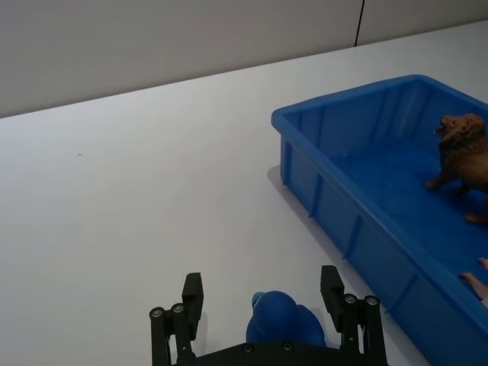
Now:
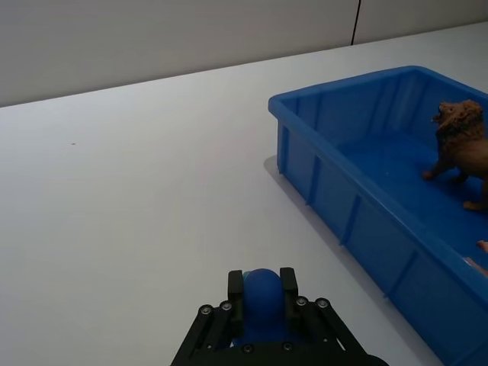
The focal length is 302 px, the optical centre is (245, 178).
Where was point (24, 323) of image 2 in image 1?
[36, 340]
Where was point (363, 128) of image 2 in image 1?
[366, 138]
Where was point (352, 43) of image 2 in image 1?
[356, 43]
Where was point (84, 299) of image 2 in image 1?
[93, 315]
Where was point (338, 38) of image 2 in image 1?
[342, 39]
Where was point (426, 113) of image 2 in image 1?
[429, 122]
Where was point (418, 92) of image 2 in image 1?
[421, 101]
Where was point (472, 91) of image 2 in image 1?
[475, 103]
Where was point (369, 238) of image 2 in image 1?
[371, 255]
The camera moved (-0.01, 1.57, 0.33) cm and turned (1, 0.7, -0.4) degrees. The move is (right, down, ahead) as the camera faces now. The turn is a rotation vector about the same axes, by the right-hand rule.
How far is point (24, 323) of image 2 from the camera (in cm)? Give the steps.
In image 1: (36, 340)
Lens distortion: small
With the camera's turn undone = (36, 340) rotated by (-1, -0.7, 0.4) degrees = (27, 347)
Parallax in y = 347 - 323 = 24 px
Pixels from centre = 347 - 178 = 169 px
Depth = (focal length · move down - pixels from centre · move ahead) / parallax = (302 · 1.57 - 169 · 0.33) / 24 = (474.14 - 55.77) / 24 = 418.37 / 24 = 17.4 cm
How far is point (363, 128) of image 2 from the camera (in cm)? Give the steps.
In image 1: (366, 138)
Lens distortion: small
With the camera's turn undone = (366, 138) rotated by (-1, -0.7, 0.4) degrees = (362, 144)
Parallax in y = 144 - 128 = 16 px
Pixels from centre = 144 - 178 = -34 px
Depth = (focal length · move down - pixels from centre · move ahead) / parallax = (302 · 1.57 - (-34) · 0.33) / 16 = (474.14 - (-11.22)) / 16 = 485.36 / 16 = 30.3 cm
